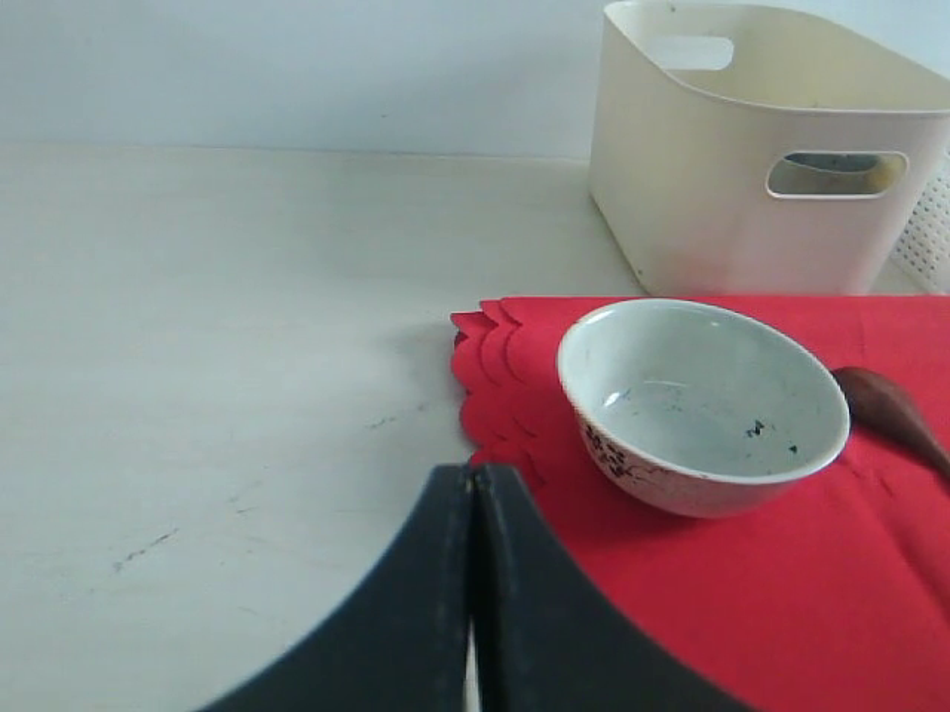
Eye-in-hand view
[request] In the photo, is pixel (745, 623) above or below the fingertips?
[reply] In the photo, pixel (745, 623) is below the fingertips.
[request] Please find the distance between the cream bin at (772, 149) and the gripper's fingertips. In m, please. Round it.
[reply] About 0.33 m from the cream bin at (772, 149).
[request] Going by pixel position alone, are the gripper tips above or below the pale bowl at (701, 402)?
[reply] In the image, the gripper tips are below the pale bowl at (701, 402).
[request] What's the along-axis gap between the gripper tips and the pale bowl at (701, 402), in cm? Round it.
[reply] Roughly 22 cm ahead of the tips.
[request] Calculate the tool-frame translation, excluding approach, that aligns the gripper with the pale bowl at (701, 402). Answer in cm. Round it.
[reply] The alignment correction needed for the pale bowl at (701, 402) in the tool frame is 11 cm right and 9 cm down.
